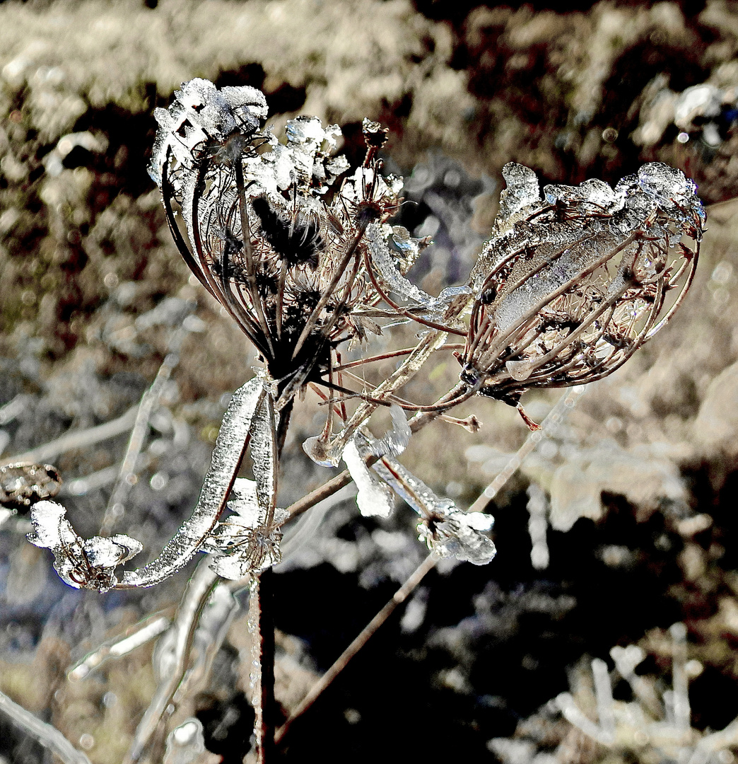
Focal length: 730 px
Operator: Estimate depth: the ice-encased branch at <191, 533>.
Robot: 4.0 inches.
